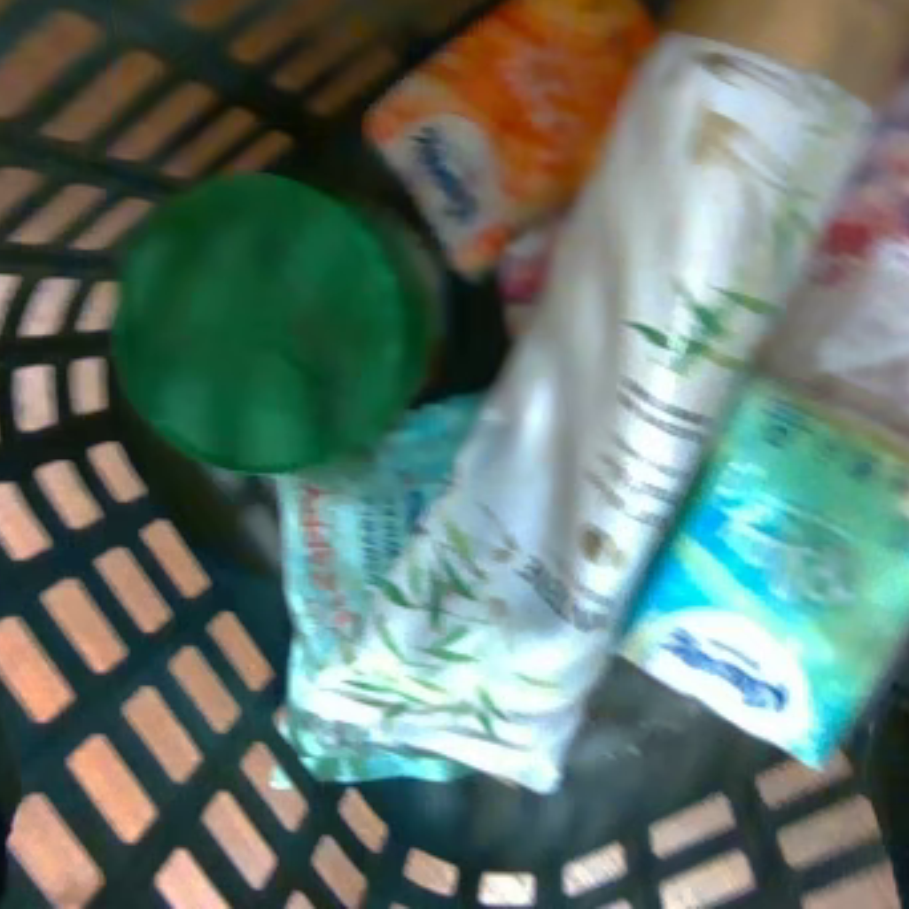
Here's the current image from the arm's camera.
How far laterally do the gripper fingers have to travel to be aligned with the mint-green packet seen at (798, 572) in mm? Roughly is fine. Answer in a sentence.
The left/right gap between the gripper fingers and the mint-green packet seen at (798, 572) measures 74 mm right.
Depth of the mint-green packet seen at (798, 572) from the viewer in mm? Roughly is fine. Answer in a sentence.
Seen from the camera, the mint-green packet seen at (798, 572) lies at a depth of 180 mm.
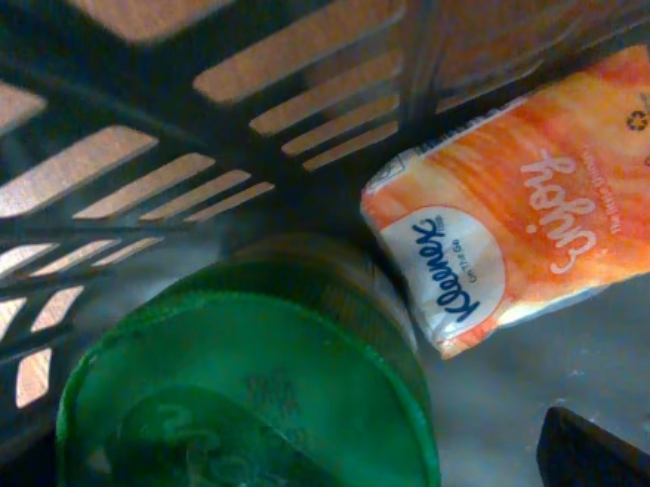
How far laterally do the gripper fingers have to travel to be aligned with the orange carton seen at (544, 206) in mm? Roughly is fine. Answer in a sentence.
The left/right gap between the gripper fingers and the orange carton measures 56 mm right.
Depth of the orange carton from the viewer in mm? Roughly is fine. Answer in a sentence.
Seen from the camera, the orange carton lies at a depth of 116 mm.
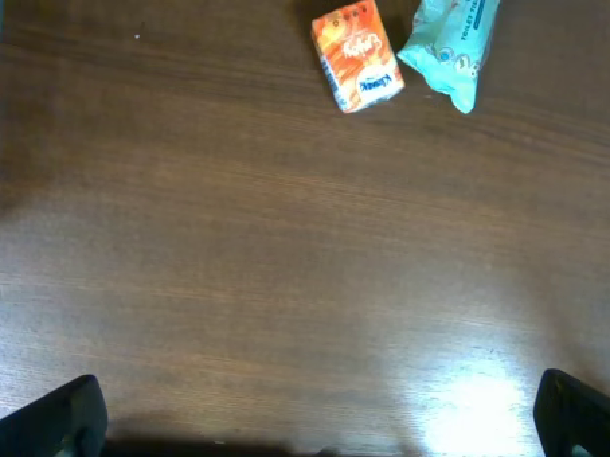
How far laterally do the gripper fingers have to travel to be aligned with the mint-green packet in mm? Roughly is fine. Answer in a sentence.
The left/right gap between the gripper fingers and the mint-green packet measures 96 mm right.
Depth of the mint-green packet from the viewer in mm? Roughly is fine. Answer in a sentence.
Seen from the camera, the mint-green packet lies at a depth of 338 mm.
